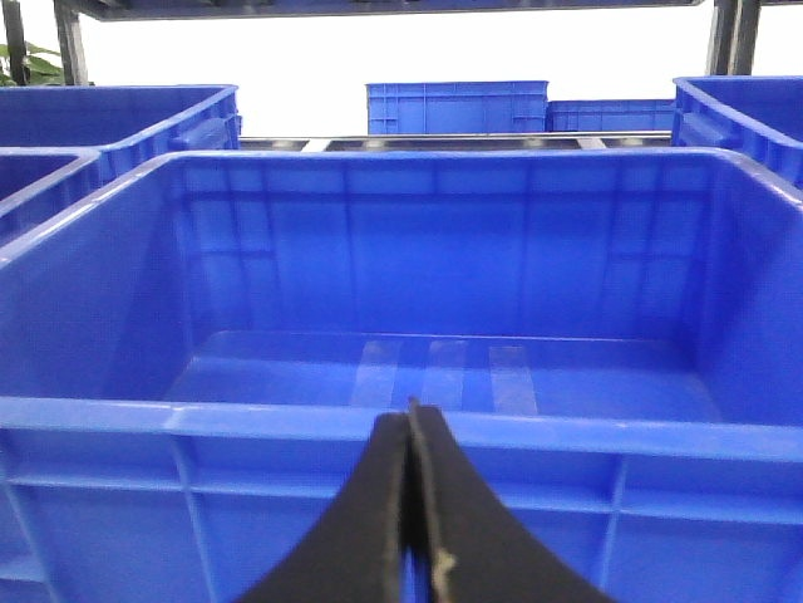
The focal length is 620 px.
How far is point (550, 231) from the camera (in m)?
0.479
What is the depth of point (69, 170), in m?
0.447
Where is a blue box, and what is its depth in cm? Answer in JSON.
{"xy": [449, 107], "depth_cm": 147.4}
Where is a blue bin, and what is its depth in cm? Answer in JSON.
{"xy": [595, 310], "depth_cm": 50.6}
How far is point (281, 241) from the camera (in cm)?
50.5
